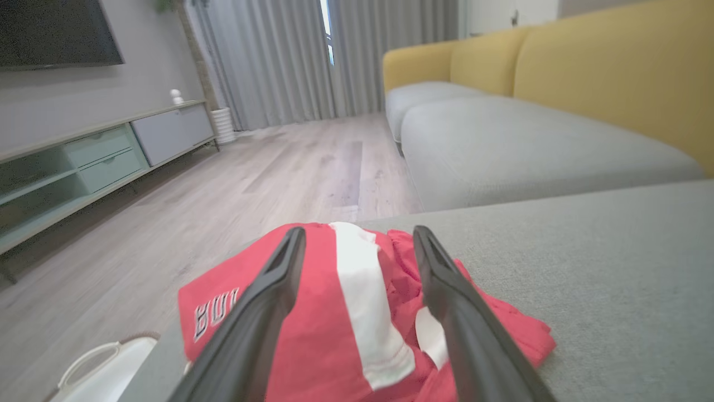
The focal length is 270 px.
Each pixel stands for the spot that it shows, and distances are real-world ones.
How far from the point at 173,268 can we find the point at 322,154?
1334 mm

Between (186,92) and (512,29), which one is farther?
(186,92)

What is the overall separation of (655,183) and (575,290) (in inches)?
21.31

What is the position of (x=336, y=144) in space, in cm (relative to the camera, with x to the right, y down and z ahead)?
(-17.1, -58.5, 232.8)

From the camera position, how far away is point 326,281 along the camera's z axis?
0.622ft

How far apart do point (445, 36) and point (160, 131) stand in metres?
3.035

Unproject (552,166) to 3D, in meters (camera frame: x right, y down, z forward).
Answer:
(0.425, -0.103, 0.582)

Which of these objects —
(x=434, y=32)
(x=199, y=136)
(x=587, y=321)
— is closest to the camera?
(x=587, y=321)

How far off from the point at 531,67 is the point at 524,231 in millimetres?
1313

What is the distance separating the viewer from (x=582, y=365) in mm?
192

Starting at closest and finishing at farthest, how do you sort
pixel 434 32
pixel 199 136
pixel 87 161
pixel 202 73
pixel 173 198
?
pixel 87 161, pixel 173 198, pixel 199 136, pixel 202 73, pixel 434 32

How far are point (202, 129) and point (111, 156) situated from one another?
3.099 feet

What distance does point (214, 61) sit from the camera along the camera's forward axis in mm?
3242

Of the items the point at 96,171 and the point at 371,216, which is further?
the point at 96,171

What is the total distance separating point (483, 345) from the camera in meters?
0.062

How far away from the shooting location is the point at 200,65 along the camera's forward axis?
2668 mm

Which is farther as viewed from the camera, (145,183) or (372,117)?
(372,117)

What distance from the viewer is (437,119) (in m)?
1.065

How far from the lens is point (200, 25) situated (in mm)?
3053

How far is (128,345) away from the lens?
0.559 m

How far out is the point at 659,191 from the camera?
396 millimetres

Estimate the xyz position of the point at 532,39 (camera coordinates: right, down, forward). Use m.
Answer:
(0.833, -0.826, 1.253)

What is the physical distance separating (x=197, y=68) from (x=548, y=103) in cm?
303.4
